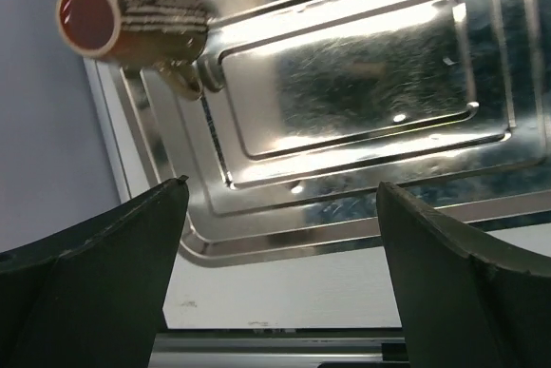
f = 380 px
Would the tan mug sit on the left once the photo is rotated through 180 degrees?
no
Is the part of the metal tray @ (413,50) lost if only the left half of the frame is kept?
yes
